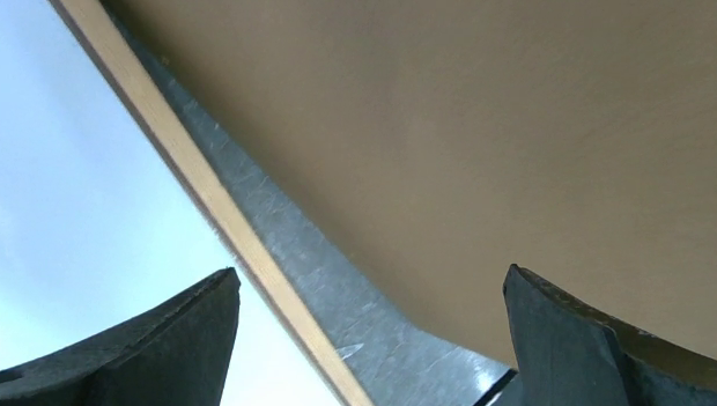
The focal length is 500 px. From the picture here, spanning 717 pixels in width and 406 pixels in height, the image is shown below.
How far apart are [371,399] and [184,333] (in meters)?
0.344

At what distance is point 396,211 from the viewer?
26.3cm

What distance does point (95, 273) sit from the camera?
0.976ft

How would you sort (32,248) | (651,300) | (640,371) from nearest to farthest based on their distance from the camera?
(640,371)
(651,300)
(32,248)

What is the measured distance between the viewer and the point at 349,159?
24.7cm

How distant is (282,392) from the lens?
369mm

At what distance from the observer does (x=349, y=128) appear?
0.736 ft

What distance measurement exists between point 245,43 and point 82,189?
141mm

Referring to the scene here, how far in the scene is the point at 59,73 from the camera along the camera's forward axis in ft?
0.914

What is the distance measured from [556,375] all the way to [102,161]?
0.901 feet

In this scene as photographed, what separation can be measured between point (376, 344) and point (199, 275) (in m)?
0.160

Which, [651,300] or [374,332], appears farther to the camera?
[374,332]

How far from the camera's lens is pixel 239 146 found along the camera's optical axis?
333 mm

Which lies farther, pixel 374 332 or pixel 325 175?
pixel 374 332

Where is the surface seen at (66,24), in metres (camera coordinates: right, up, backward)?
(-0.150, 0.092, -0.265)

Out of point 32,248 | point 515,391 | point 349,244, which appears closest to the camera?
point 32,248

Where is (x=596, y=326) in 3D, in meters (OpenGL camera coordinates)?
(0.045, -0.023, -0.091)

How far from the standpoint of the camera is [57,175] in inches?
11.12

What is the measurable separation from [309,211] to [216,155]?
0.072 meters

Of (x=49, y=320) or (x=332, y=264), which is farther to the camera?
(x=332, y=264)

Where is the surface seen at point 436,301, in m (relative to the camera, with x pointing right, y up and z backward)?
(0.054, -0.068, -0.342)

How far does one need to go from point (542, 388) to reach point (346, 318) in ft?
0.951

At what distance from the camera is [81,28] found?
0.251 m
